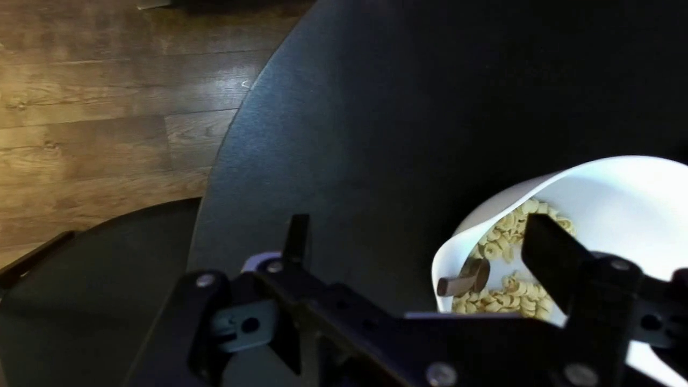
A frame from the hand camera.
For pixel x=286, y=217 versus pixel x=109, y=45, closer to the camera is pixel x=286, y=217.
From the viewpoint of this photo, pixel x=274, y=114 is 39.4 cm away.
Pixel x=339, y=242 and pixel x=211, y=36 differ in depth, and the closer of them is pixel x=339, y=242.
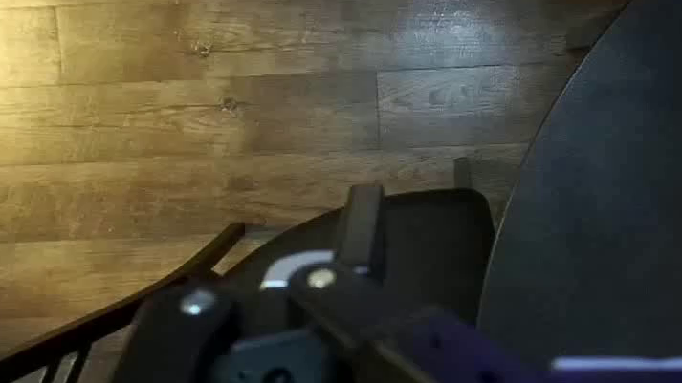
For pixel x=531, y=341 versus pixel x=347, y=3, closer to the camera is pixel x=531, y=341.
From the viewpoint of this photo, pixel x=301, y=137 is 138.2 cm away.
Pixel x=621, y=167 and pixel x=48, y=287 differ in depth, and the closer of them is pixel x=621, y=167.
